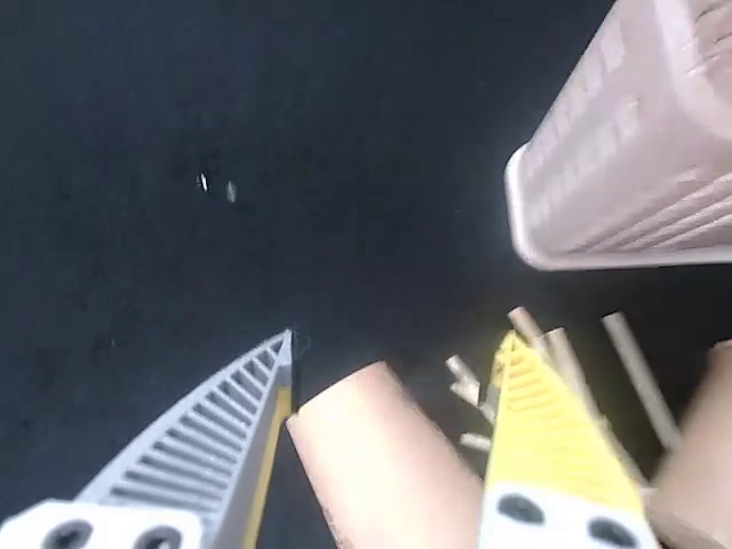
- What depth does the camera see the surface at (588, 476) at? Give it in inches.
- 3.3 inches.
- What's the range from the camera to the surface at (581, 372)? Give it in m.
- Roughly 0.253 metres from the viewpoint.
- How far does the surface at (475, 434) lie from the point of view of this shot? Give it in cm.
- About 24.8 centimetres.
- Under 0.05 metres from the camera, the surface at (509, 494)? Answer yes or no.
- no
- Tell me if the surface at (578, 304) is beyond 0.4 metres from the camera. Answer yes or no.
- no
